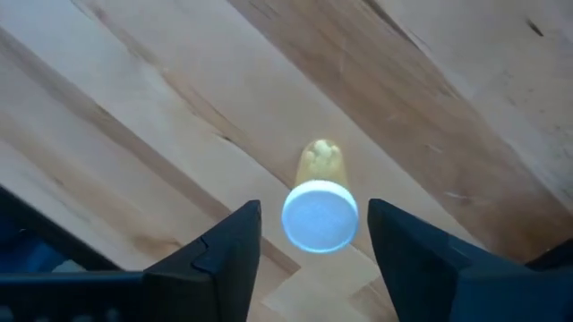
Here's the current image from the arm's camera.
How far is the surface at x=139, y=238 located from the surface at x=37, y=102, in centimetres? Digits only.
9.9

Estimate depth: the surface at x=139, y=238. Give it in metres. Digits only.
0.193

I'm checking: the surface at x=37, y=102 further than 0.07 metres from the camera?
yes

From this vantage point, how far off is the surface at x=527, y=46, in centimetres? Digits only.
13.1

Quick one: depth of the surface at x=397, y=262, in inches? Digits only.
3.3

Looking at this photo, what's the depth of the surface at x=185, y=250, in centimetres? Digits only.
6.6

